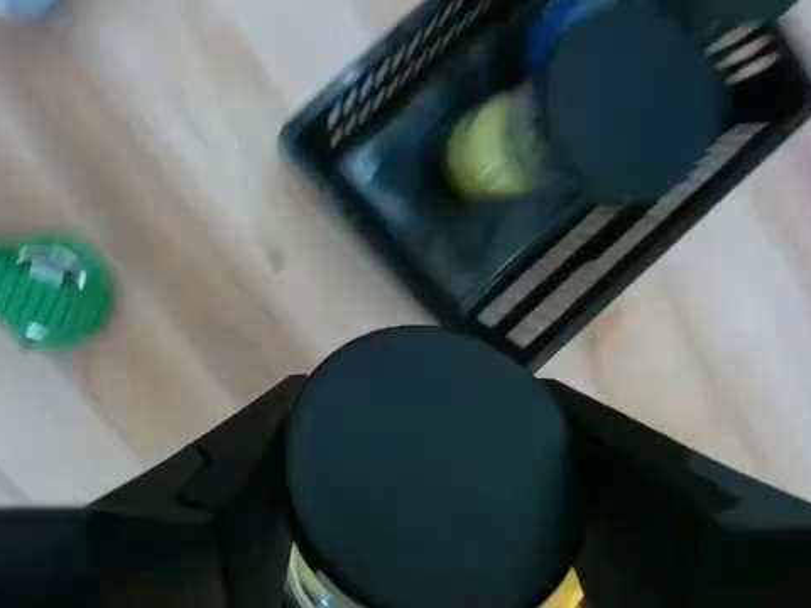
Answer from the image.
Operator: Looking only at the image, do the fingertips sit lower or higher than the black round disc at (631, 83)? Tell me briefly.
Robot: In the image, the fingertips appear lower than the black round disc at (631, 83).
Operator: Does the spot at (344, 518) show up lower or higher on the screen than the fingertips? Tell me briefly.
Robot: In the picture, the spot at (344, 518) appears lower than the fingertips.
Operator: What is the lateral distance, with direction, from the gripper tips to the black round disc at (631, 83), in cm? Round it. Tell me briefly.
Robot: Looks like 5 centimeters right.
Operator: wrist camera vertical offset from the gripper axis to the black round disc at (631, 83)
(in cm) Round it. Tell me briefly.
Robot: Target offset 6 centimeters up.
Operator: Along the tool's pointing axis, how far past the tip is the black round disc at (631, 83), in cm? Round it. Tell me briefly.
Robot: 4 centimeters or so.
